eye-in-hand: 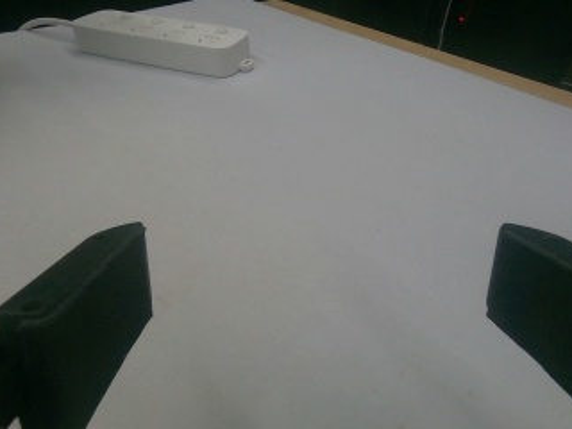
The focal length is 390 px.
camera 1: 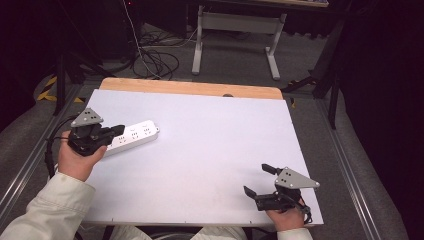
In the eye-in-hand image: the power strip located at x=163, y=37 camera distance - 0.408 metres
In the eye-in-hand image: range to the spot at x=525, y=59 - 1.584 metres
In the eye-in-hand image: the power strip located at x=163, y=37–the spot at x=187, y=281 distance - 0.311 metres
